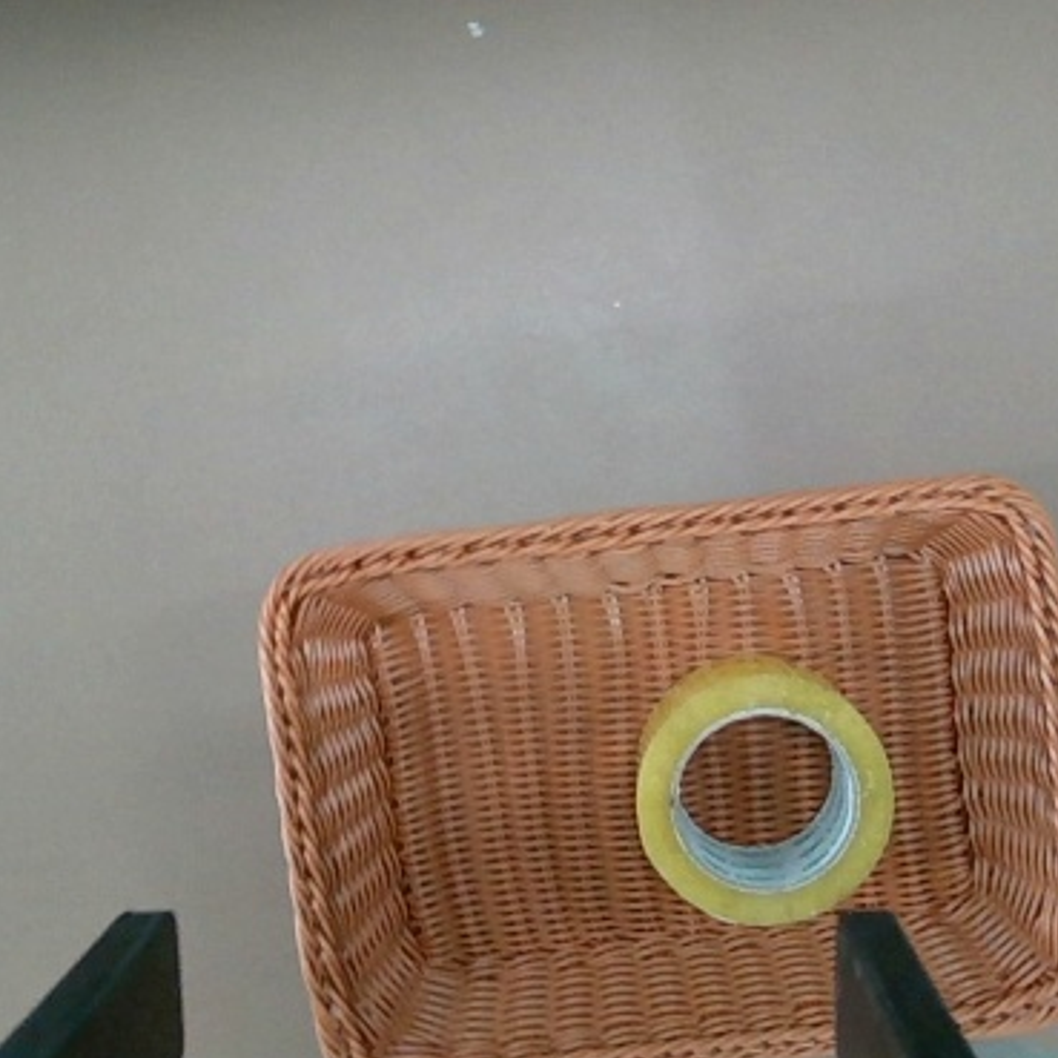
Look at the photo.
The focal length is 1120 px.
For a two-finger grasp, how wide is the tape?
=> 4.3 inches.
Find the real distance, not the image one, between the tape at (787, 881) and the brown basket at (468, 680).
=> 6.7 inches.
